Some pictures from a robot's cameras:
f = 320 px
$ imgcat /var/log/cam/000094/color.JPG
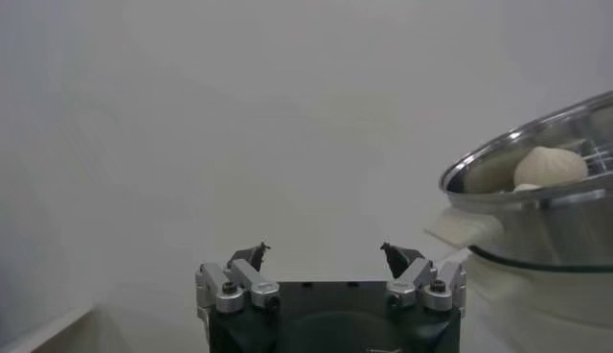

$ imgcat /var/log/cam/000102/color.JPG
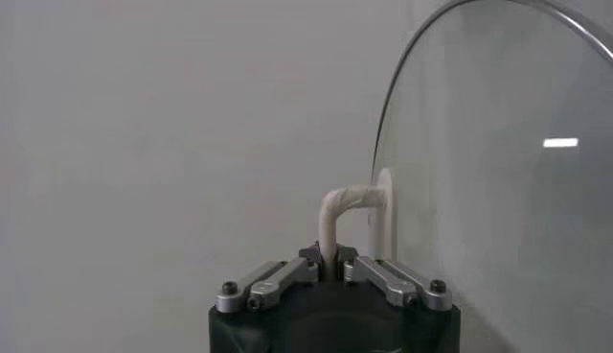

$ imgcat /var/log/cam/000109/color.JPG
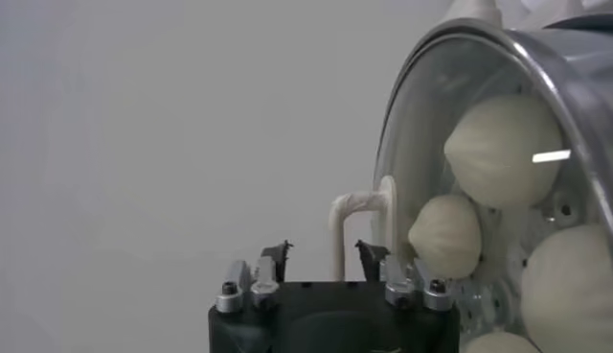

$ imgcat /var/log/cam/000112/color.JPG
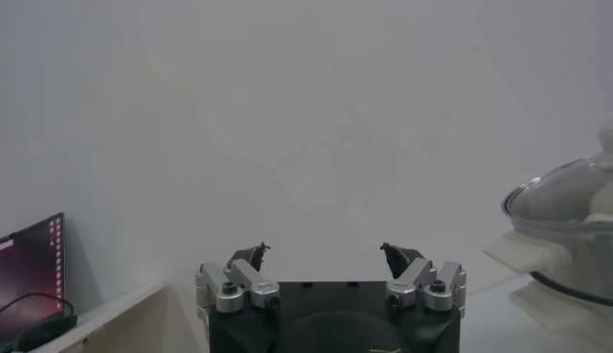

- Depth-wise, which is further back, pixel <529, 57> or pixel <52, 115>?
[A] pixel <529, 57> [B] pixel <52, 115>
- B
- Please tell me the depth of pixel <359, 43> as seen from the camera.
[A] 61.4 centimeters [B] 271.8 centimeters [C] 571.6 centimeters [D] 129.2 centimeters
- A
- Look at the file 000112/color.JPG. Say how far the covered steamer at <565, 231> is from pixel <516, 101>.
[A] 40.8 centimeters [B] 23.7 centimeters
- A
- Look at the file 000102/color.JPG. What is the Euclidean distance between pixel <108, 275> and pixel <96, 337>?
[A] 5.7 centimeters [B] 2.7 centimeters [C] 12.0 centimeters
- C
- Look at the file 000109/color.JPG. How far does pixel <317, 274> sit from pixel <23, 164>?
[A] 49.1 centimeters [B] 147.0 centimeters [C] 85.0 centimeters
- A
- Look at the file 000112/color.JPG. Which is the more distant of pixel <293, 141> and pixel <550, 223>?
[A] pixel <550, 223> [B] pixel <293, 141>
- B
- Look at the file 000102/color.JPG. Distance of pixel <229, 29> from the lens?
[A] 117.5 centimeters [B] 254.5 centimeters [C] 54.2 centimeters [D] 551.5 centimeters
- C
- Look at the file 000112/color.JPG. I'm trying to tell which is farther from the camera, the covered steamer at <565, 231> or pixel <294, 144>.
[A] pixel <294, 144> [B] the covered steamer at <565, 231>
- A
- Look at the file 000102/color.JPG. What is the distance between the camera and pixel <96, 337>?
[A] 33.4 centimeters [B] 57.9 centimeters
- B
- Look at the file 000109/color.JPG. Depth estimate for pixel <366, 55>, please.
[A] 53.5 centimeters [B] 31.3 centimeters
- A
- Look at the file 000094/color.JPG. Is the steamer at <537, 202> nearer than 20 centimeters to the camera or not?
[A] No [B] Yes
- A
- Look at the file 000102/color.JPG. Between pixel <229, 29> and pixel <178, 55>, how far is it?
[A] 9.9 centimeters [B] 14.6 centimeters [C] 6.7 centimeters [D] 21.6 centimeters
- A
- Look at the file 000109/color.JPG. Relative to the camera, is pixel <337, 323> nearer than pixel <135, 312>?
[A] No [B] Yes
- B
